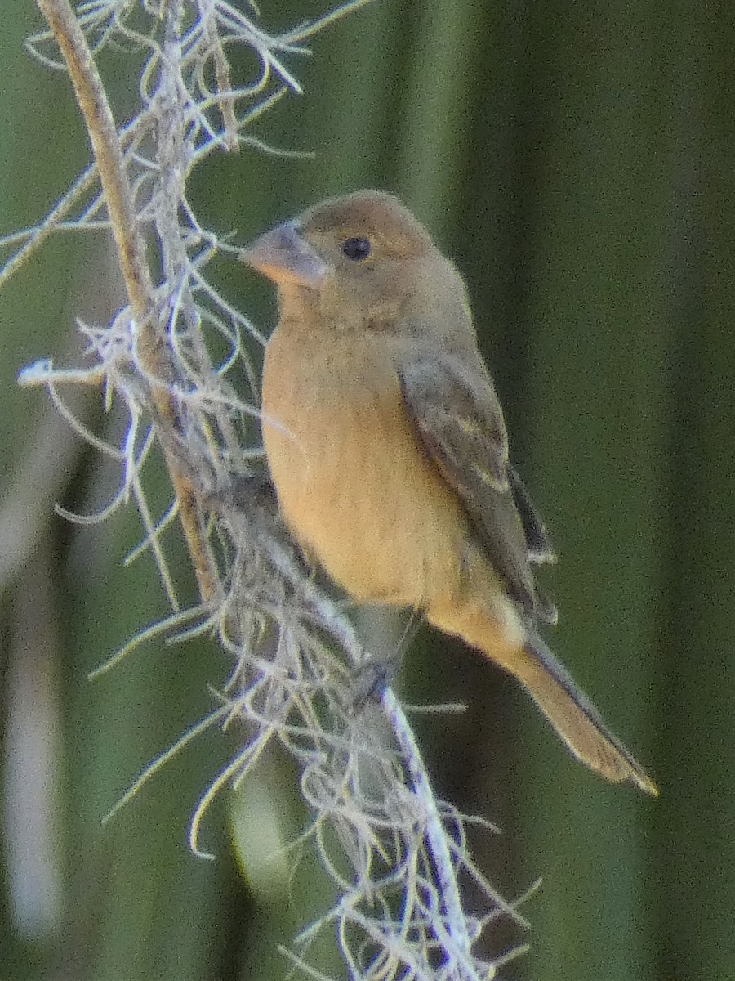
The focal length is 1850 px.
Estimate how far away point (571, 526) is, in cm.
42.0
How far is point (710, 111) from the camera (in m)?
0.411
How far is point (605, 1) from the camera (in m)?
0.398
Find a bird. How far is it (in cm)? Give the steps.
Pixel: (407, 450)
Edges: (300, 220), (608, 779)
Size in the image = sqrt((608 - 300)^2 + (779 - 220)^2) = 638 px
Actual size ≈ 13.5 cm
Depth = focal length * actual size / size in the image = 1850 * 13.5 / 638 = 39.1 cm
